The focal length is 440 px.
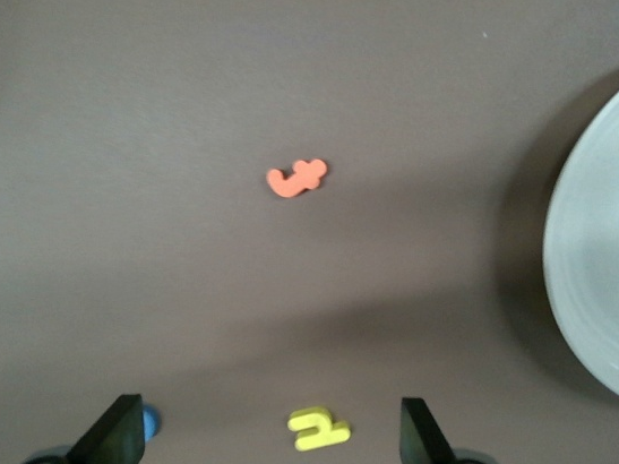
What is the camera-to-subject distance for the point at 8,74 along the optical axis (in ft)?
0.804

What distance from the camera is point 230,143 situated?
0.243 m

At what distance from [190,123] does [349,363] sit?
0.166 m

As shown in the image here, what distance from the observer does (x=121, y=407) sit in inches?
5.18

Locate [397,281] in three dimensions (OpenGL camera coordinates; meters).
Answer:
(0.050, -0.028, -0.250)

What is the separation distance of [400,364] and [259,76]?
0.182m

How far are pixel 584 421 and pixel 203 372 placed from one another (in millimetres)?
232

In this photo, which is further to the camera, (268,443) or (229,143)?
(268,443)

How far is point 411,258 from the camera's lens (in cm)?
24.7

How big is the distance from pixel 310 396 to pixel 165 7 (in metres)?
0.235

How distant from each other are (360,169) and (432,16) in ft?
0.277

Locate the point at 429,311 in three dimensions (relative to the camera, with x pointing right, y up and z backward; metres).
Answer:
(0.069, -0.046, -0.251)

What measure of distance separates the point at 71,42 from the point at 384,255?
20.8cm

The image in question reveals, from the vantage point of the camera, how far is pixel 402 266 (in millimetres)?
248

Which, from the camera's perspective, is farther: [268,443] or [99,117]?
[268,443]

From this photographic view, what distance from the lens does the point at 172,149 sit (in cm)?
24.6

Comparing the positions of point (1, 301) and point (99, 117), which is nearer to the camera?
point (99, 117)

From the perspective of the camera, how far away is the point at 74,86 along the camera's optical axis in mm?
244

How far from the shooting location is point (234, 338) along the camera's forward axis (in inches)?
10.34

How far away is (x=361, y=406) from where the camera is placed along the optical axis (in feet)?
0.867

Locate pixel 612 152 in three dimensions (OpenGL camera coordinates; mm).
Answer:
(153, 40, -222)
